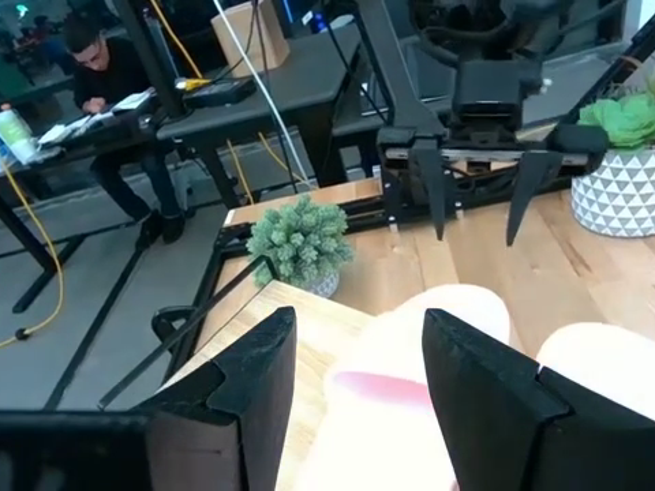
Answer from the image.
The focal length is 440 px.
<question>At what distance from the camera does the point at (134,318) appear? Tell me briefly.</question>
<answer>The camera sees the point at (134,318) at a depth of 2.300 metres.</answer>
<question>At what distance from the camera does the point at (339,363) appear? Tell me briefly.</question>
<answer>The camera sees the point at (339,363) at a depth of 0.354 metres.</answer>
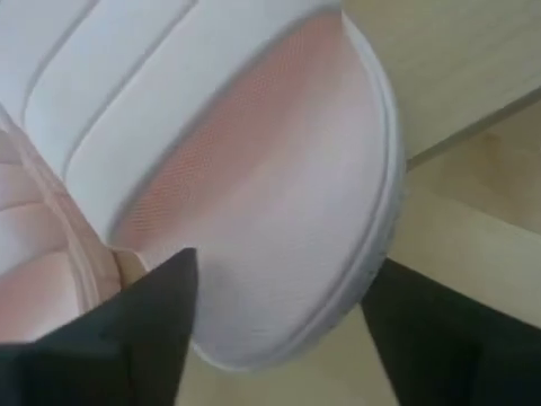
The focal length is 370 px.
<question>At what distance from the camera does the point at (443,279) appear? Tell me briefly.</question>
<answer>The camera sees the point at (443,279) at a depth of 0.235 metres.</answer>
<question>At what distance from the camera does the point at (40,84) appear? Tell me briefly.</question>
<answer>The camera sees the point at (40,84) at a depth of 0.115 metres.</answer>
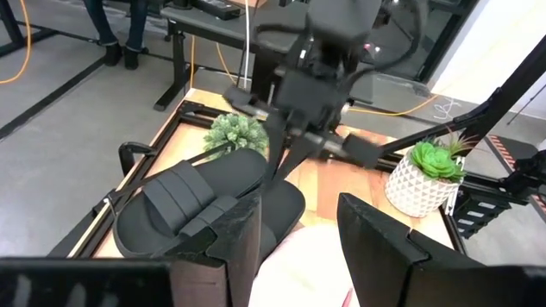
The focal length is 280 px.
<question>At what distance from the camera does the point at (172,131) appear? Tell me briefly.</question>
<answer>The camera sees the point at (172,131) at a depth of 0.727 metres.</answer>
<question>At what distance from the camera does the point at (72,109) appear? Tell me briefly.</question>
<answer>The camera sees the point at (72,109) at a depth of 2.047 metres.</answer>
